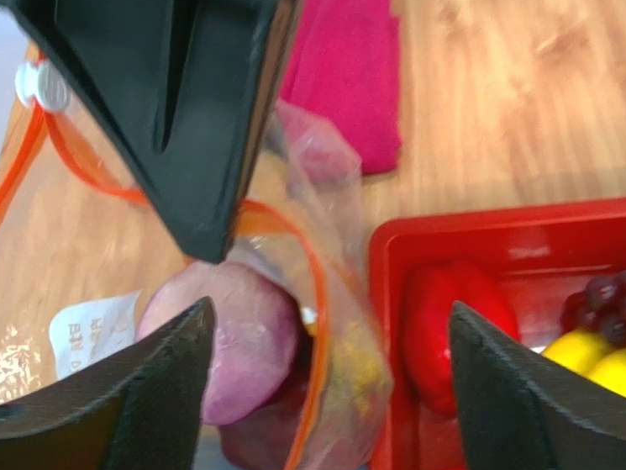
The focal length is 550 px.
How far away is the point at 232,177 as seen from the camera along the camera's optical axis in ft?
0.499

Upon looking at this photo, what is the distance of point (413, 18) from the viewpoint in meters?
0.514

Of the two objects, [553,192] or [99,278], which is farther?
[99,278]

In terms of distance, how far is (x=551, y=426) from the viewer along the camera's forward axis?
0.077m

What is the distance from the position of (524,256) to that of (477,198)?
0.078m

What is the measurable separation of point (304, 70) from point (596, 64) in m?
0.243

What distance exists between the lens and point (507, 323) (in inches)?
12.86

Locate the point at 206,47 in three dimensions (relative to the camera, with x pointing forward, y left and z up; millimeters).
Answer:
(139, 27, 47)

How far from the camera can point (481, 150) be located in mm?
443

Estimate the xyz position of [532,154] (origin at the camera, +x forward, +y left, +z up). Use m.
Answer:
(0.428, -0.175, 0.064)

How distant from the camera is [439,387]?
0.324 m

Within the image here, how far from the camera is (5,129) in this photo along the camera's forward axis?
635mm

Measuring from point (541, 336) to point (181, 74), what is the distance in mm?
320

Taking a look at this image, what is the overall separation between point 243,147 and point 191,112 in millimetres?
17

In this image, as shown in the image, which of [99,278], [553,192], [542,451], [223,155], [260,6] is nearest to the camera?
[542,451]

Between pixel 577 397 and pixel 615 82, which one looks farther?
pixel 615 82

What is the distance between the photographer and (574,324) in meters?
0.330

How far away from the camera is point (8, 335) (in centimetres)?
52.3

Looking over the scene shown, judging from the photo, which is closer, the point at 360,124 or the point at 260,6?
the point at 260,6

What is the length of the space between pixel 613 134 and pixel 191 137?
0.378m

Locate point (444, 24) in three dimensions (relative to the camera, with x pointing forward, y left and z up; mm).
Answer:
(501, -121, 193)

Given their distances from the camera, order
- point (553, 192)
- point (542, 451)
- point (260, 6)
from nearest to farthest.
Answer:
point (542, 451), point (260, 6), point (553, 192)

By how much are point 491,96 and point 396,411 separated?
0.281 metres
